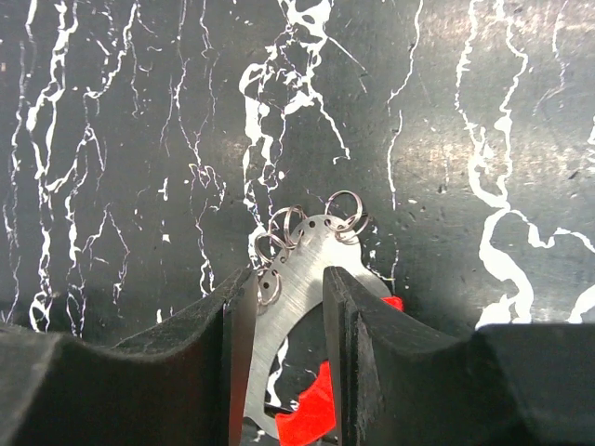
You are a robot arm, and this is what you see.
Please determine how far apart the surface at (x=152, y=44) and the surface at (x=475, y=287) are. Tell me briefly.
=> Around 26.7 cm.
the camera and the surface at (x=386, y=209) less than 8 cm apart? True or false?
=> false
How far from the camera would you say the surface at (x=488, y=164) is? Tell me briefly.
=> Looks like 18.3 cm.
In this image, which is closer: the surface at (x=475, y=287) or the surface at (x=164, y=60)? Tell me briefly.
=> That would be the surface at (x=475, y=287).
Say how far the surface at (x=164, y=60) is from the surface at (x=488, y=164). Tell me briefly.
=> Best guess: 22.3 cm.
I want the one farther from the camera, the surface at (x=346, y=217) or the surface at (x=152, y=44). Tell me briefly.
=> I'd go with the surface at (x=152, y=44).
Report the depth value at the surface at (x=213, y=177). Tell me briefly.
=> Close to 24.4 cm.
